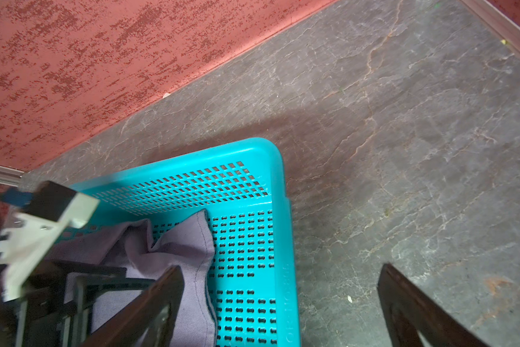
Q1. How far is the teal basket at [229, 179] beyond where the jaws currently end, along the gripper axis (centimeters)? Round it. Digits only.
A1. 15

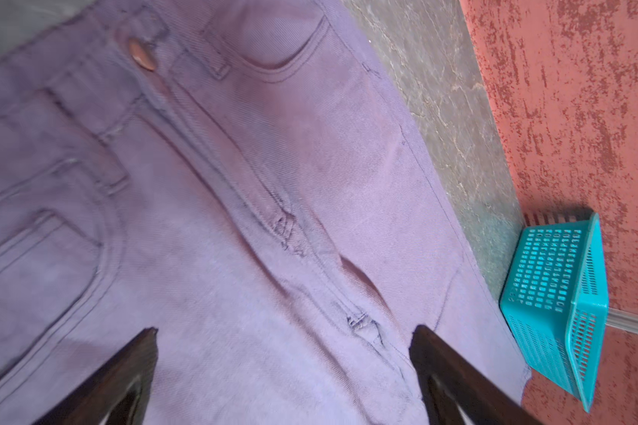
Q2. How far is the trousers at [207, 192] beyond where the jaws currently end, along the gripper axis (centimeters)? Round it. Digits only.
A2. 10

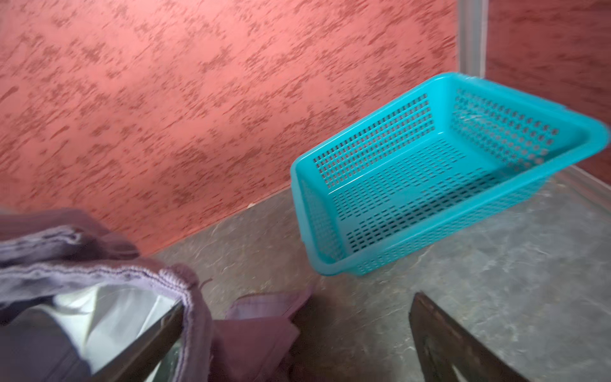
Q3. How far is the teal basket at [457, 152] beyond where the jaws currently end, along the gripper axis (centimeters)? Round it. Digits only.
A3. 33

